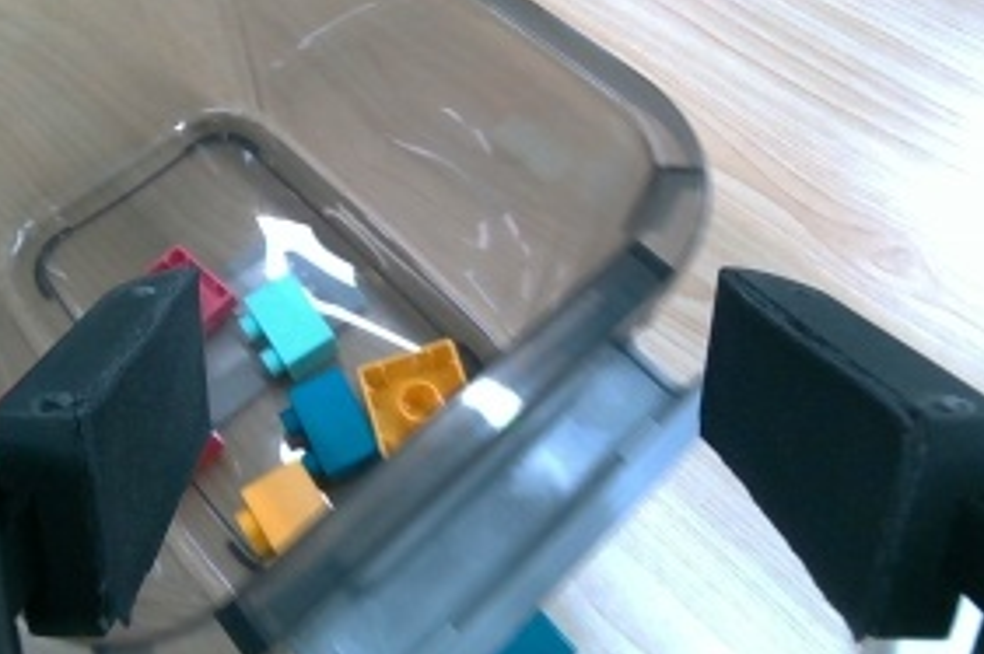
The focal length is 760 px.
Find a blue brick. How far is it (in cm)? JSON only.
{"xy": [327, 417], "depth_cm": 24.3}
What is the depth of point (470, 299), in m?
0.28
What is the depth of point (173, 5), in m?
0.30
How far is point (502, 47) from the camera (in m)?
0.18
